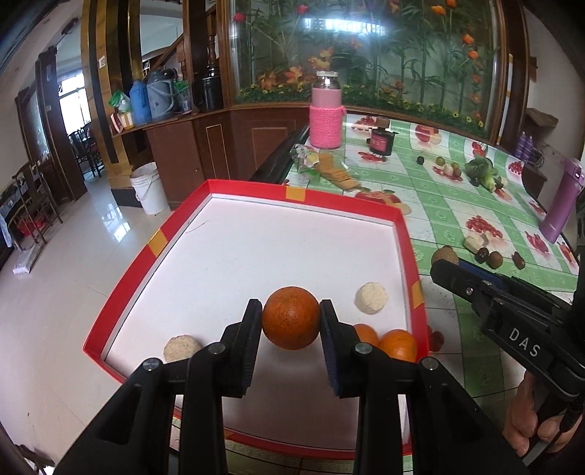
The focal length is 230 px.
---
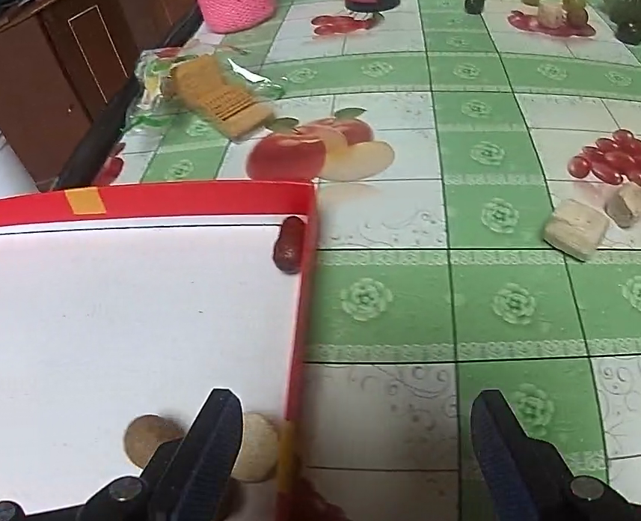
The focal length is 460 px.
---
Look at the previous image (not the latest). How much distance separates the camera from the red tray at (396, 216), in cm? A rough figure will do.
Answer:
26
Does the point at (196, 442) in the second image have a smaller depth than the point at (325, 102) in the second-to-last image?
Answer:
Yes.
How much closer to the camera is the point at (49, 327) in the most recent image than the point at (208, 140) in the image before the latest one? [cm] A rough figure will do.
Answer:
104
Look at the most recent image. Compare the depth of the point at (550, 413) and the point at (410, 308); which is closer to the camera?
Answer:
point at (550, 413)
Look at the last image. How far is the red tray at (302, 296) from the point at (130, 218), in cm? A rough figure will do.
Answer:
12
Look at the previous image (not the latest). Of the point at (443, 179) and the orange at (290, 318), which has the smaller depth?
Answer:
orange at (290, 318)
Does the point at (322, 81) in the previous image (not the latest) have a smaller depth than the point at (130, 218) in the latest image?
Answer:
No.
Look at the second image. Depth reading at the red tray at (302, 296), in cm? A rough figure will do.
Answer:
18
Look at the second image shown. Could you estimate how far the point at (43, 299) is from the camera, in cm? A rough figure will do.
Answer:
22
